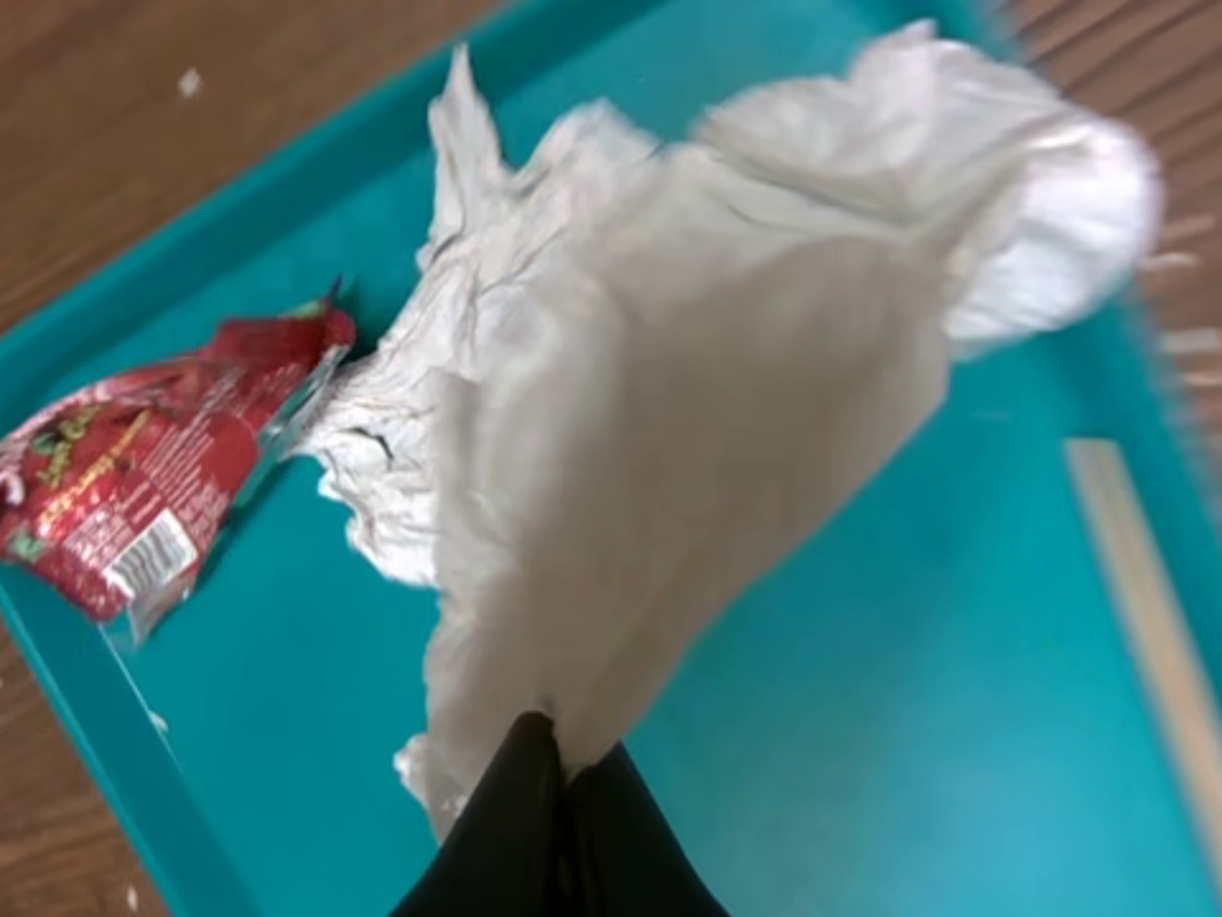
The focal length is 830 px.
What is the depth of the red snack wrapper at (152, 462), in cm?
23.5
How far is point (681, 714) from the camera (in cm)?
22.6
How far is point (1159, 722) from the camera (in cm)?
20.1
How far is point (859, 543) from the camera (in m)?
0.21
